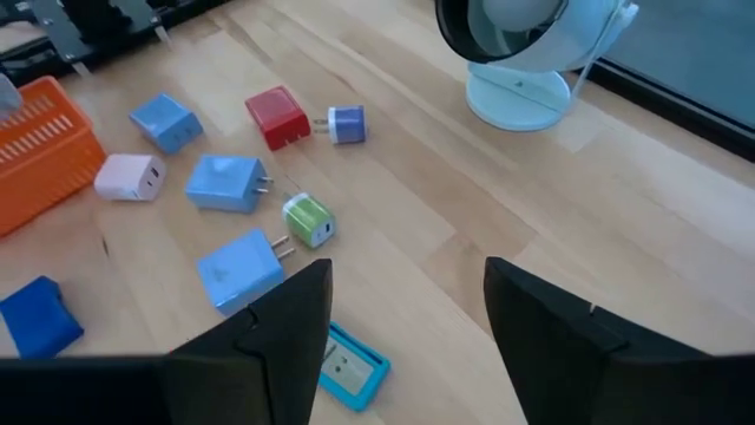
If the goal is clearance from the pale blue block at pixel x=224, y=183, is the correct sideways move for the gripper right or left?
Right.

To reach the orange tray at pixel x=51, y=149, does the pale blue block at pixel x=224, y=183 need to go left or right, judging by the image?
Left.

